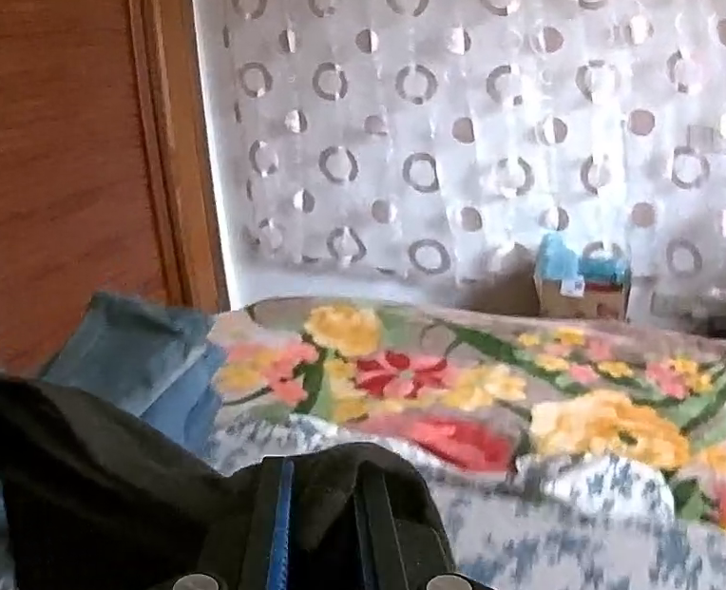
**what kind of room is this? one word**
bedroom

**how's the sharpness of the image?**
a bit soft and smeared

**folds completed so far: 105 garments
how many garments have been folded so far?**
105 garments have been folded so far.

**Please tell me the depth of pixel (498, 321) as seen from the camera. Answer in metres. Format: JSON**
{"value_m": 1.38}

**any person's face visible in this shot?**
no, none visible

